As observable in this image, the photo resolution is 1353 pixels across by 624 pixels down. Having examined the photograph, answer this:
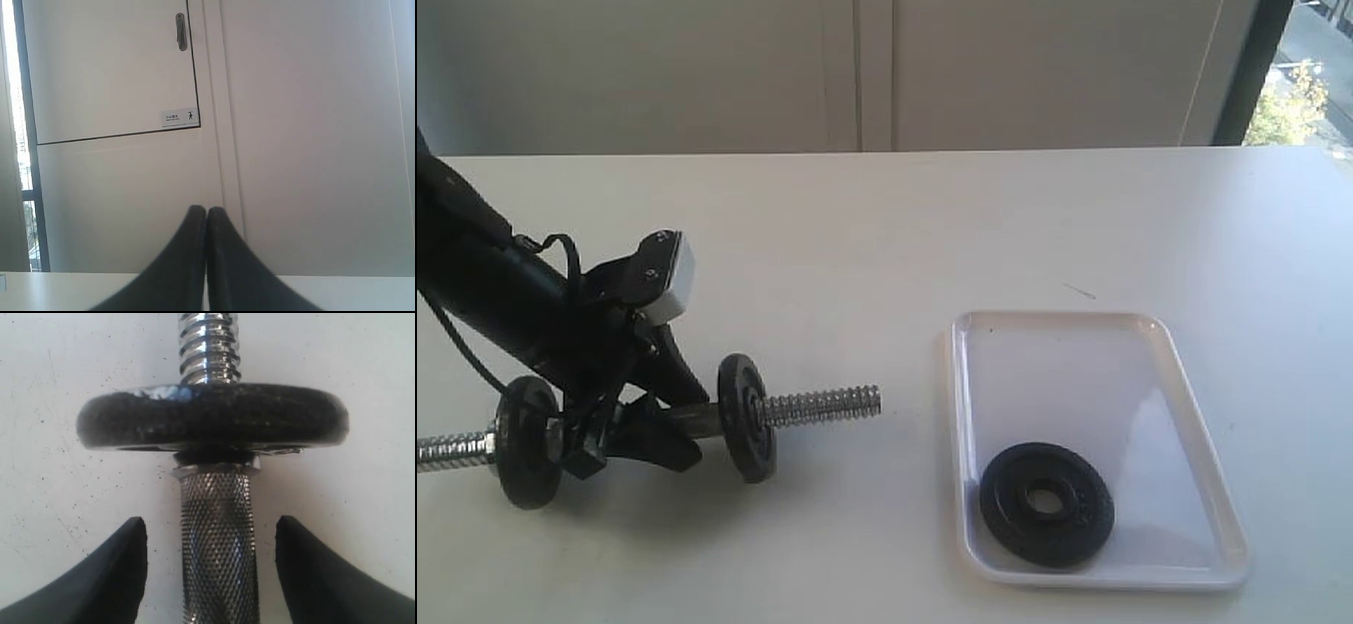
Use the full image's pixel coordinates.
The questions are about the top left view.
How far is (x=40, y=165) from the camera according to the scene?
1.324 m

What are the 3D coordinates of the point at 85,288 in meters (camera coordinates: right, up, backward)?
(-0.289, -0.350, -0.771)

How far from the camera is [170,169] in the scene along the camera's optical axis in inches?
45.28

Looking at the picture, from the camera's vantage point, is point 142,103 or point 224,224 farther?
point 142,103

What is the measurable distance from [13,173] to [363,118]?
1.311 meters

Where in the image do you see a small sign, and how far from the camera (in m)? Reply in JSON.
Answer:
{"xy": [179, 116], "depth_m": 1.131}

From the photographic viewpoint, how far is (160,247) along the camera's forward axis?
118.6 cm

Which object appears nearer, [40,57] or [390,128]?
[390,128]

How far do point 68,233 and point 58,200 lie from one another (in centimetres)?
14.4

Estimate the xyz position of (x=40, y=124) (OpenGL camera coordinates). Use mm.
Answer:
(-674, 70, -1305)

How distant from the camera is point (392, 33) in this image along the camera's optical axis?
0.895 metres

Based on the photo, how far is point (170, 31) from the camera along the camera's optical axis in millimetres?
1120

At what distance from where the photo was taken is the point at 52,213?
4.341ft

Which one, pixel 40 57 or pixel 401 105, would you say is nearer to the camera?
pixel 401 105

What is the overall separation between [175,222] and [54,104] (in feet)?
2.208

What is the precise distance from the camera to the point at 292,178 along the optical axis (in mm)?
1011

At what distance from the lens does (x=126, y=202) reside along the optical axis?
121.6 centimetres

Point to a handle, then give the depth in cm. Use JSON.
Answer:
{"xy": [180, 31], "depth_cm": 109.2}

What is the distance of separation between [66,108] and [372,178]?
1112 mm
